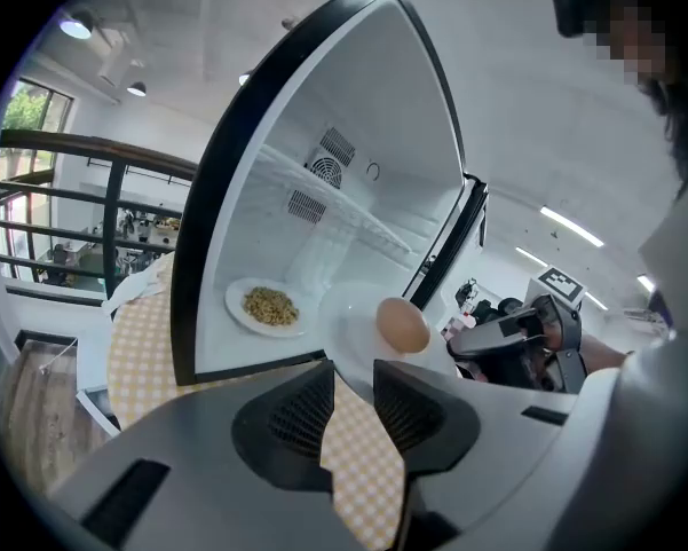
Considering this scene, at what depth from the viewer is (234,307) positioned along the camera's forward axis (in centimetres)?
23.1

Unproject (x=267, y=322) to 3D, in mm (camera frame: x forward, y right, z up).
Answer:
(241, -114, -69)

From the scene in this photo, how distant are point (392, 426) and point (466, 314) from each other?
2.162m

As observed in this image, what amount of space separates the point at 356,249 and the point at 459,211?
0.283m

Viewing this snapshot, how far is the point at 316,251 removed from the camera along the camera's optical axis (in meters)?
0.436

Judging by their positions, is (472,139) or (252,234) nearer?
(252,234)

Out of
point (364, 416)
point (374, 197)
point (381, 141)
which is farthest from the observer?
point (374, 197)

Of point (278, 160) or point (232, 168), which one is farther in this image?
point (278, 160)

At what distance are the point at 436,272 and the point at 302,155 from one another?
374 mm

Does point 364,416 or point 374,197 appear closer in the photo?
point 364,416

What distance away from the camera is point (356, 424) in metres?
0.225

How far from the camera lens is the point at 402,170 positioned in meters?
0.393

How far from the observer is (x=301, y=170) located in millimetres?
145

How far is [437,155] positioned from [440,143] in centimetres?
3.6

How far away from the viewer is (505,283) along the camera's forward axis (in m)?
3.928

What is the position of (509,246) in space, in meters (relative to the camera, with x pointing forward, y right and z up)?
(3.904, 4.964, 0.861)

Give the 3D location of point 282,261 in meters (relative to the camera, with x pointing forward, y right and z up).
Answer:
(0.385, -0.142, 0.031)

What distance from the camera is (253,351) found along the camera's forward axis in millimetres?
202

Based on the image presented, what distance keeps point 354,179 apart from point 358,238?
0.531 ft

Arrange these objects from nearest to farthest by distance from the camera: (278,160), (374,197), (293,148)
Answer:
(278,160) < (293,148) < (374,197)

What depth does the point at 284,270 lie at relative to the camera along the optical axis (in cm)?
40.0

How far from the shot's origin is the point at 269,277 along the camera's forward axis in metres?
0.380

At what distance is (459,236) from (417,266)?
0.390ft
